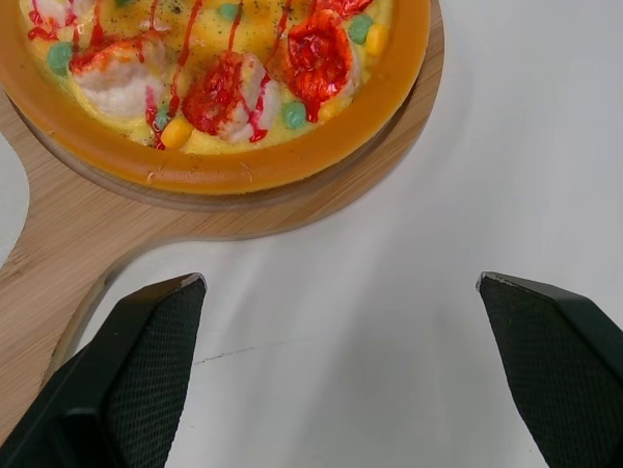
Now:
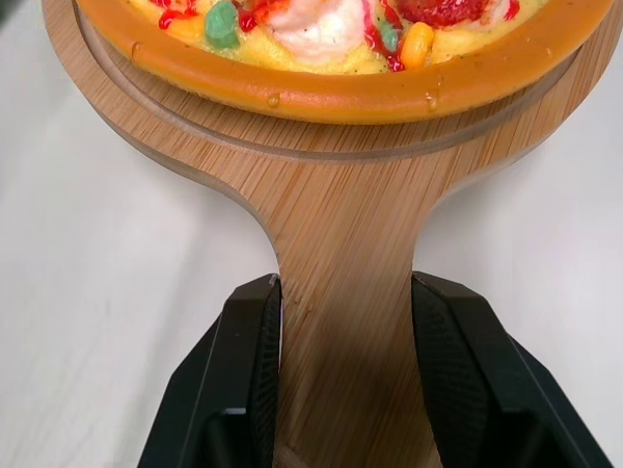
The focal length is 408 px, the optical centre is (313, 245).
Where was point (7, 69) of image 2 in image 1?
out of view
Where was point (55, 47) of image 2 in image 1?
out of view
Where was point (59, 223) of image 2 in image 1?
out of view
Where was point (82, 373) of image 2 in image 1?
out of view
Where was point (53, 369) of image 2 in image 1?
out of view
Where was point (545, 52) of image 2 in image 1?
moved
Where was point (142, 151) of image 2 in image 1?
out of view
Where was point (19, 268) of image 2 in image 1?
out of view
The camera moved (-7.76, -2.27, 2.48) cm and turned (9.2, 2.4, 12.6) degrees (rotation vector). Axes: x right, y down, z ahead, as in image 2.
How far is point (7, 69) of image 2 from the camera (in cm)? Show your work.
Match in image 1: out of view, so can't triangulate
Depth ≈ 17.9 cm
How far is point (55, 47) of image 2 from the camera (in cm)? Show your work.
Match in image 1: out of view, so can't triangulate
Depth ≈ 12.2 cm
